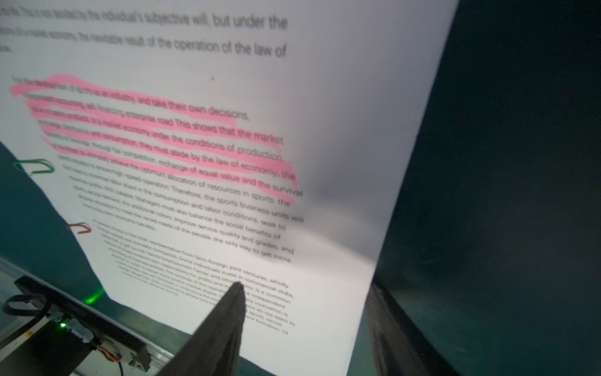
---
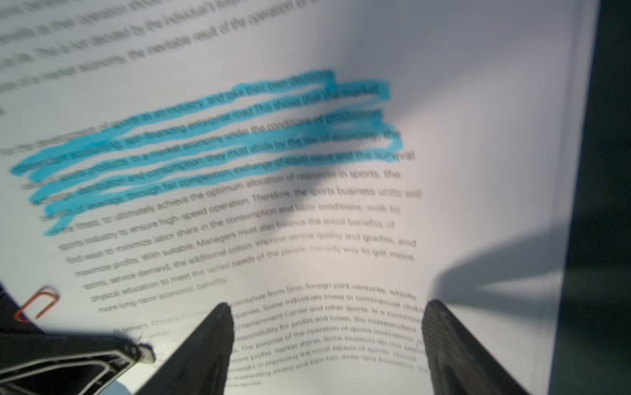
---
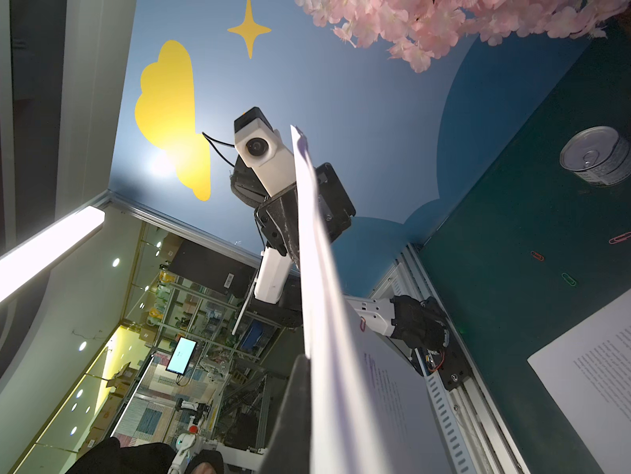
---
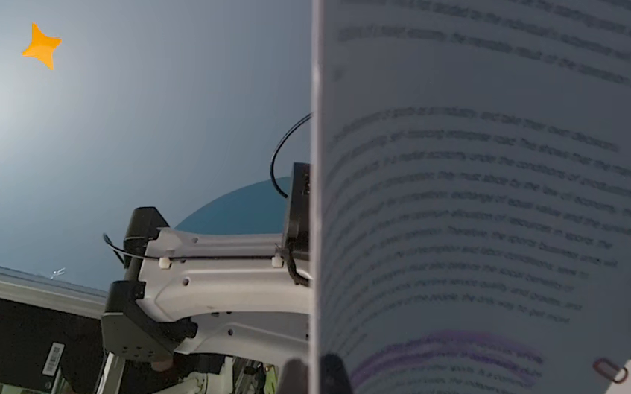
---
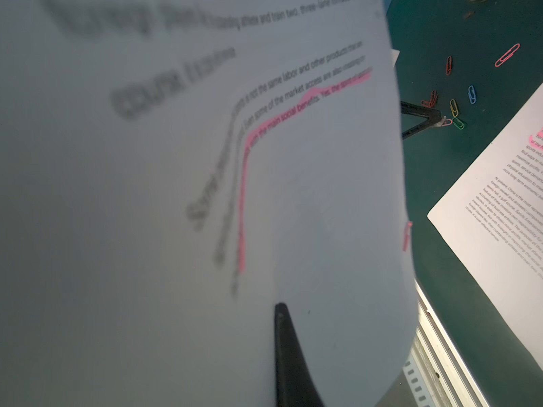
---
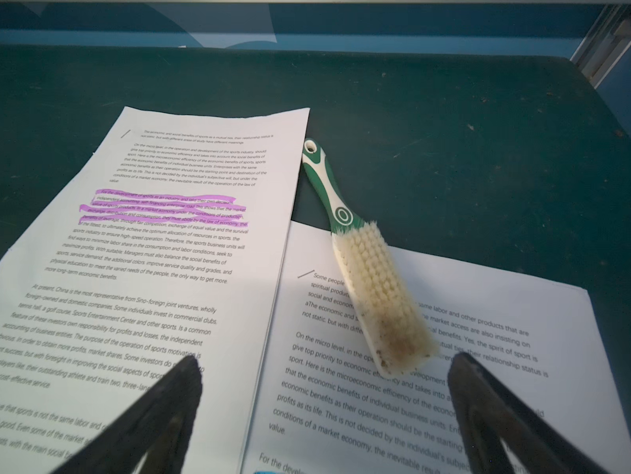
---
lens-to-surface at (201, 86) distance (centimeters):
31.6
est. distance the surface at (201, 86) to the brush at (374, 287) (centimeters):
30.6
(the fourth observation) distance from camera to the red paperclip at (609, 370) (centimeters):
15.3
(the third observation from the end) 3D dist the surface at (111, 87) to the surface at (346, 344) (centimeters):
74.3
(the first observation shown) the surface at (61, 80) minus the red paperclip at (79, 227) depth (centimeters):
-6.5
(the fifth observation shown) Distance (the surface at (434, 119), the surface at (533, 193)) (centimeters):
13.3
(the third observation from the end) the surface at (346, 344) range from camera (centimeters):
10.8
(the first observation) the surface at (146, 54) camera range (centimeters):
7.1
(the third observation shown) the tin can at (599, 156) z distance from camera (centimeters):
43.7
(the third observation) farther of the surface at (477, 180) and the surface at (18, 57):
surface at (18, 57)
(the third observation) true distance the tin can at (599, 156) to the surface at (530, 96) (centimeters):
32.3
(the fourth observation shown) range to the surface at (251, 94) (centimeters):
79.0
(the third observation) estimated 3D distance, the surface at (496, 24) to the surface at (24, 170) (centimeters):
308.5
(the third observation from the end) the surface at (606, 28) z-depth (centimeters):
10.3
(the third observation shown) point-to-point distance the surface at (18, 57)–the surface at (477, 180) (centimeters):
292.4
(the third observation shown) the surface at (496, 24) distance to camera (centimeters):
37.5
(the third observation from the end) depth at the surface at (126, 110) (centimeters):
77.1
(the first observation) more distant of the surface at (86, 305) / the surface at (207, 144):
surface at (86, 305)
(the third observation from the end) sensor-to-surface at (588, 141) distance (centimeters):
11.6
